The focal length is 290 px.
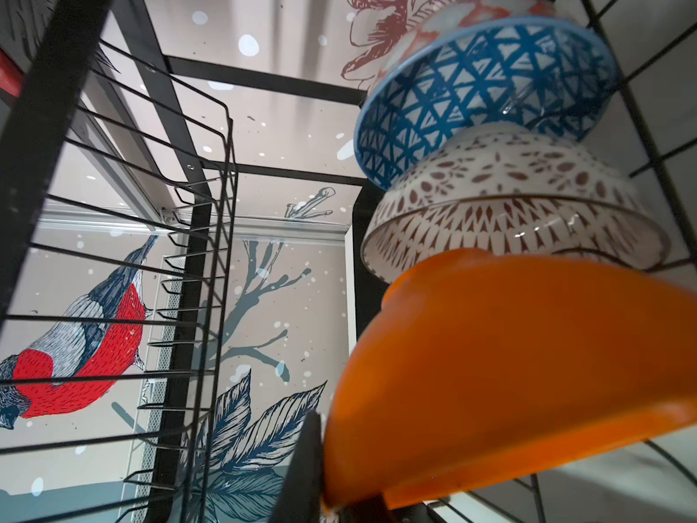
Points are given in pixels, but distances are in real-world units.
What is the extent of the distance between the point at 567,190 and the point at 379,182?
9.8 cm

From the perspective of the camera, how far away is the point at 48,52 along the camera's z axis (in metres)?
0.10

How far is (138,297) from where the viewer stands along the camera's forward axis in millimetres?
587

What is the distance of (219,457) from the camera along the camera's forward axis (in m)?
0.55

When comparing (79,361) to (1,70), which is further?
(79,361)

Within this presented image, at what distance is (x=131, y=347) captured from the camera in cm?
56.2

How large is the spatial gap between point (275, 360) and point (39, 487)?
0.43m

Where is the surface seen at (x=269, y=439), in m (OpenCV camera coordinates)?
(-0.159, 0.333, 0.583)

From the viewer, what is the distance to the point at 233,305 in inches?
24.95

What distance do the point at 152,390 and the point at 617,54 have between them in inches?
28.51

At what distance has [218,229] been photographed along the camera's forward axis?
0.18 m

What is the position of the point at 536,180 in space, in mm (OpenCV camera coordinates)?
(62, -25, 102)

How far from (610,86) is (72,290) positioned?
0.80 m

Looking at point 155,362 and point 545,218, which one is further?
point 155,362

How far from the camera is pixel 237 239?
673 millimetres

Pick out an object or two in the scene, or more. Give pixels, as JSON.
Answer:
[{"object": "plain orange bowl", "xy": [524, 371]}]

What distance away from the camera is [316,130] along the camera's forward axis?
1.428ft

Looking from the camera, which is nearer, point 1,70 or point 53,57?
point 53,57
